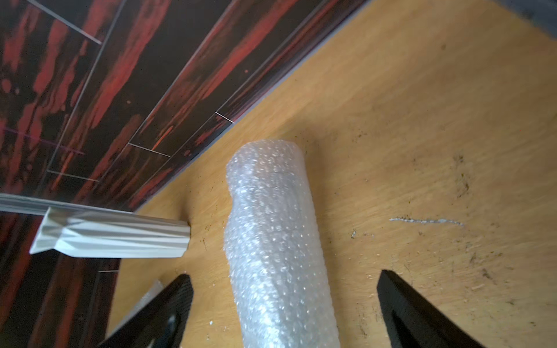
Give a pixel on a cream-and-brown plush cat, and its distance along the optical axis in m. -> I don't see the cream-and-brown plush cat anywhere in the frame.
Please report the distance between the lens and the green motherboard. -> I don't see any green motherboard in this image.
